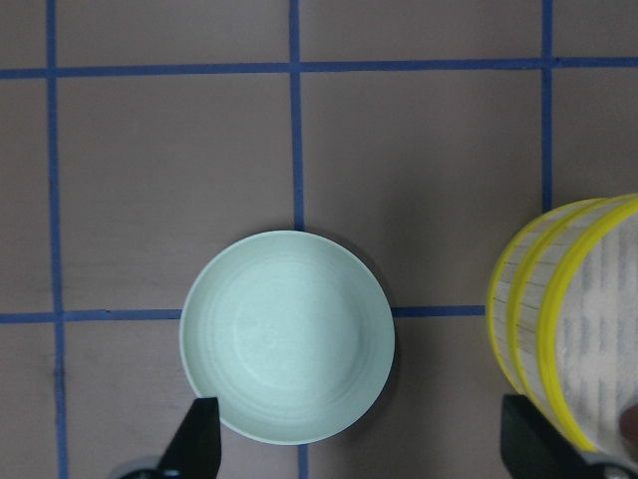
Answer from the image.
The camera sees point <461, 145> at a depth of 45.5cm.
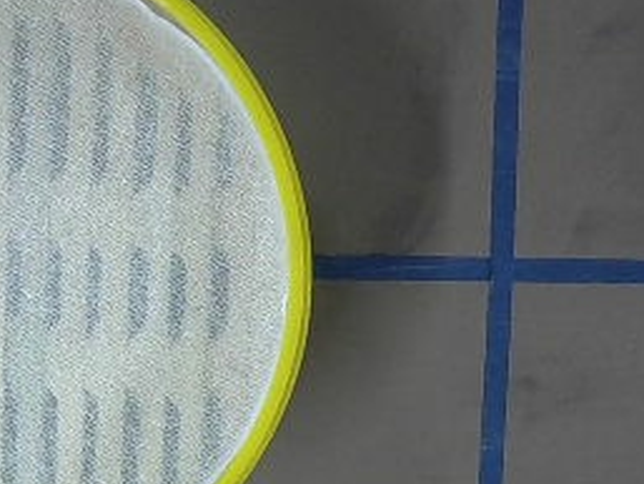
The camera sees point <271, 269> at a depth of 37.9cm.
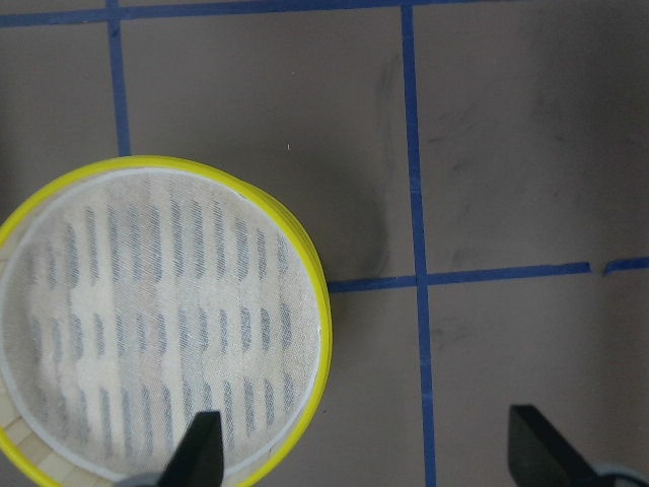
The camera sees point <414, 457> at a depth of 41.8cm.
